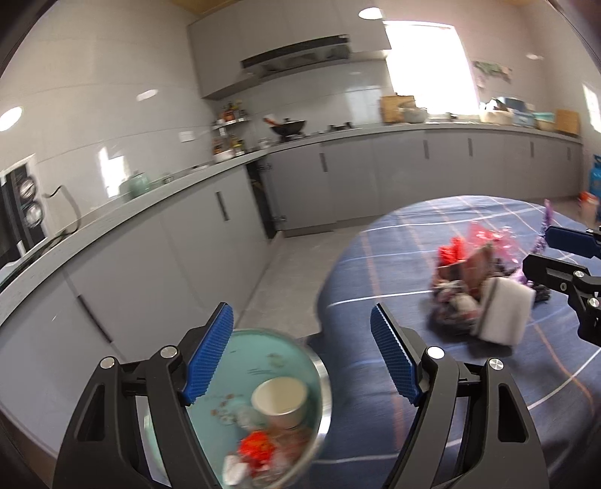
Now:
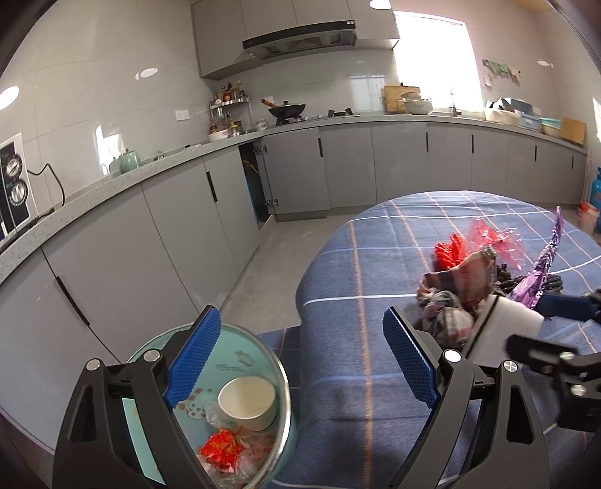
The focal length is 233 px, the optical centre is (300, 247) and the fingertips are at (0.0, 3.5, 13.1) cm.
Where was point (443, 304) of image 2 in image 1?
[456, 290]
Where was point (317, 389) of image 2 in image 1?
[349, 373]
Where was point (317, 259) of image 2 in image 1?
[336, 268]
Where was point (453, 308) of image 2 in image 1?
[463, 294]
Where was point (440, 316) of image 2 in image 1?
[452, 301]
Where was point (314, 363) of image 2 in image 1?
[344, 352]
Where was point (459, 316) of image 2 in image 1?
[467, 300]
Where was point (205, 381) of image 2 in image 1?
[236, 387]
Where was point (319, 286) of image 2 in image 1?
[340, 291]
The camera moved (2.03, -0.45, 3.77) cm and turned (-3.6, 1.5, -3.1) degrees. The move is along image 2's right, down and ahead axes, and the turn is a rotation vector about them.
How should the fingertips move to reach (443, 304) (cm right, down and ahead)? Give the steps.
Match in image 1: (456, 290)
Lens distortion: too large to triangulate
Depth ≈ 15.3 cm
Right of the camera ≈ 11.2 cm
Down from the camera ≈ 4.4 cm
From the fingertips = (right, down, depth) - fingertips = (11.2, 4.4, 15.3) - (0.0, 3.5, 13.1) = (11.2, 0.9, 2.2) cm
Between the fingers? no
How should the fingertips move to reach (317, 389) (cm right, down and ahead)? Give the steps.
Match in image 1: (349, 373)
Lens distortion: significant, but it mostly cancels in the depth
Corrected for the turn = (349, 373) rotated by (3.6, -1.5, 3.1) degrees = (335, 356)
Parallax in y = 356 - 389 = -33 px
Pixels from centre = 356 - 247 = 109 px
Depth = (focal length × move down - pixels from centre × move ahead) / parallax = (233 × (-0.45) - 109 × 3.77) / (-33) = (-104.85 - 410.93) / (-33) = -515.78 / (-33) = 15.6 cm
Right of the camera ≈ 1.3 cm
Down from the camera ≈ 11.0 cm
From the fingertips = (right, down, depth) - fingertips = (1.3, 11.0, 15.6) - (0.0, 3.5, 13.1) = (1.3, 7.5, 2.5) cm
Between the fingers? no
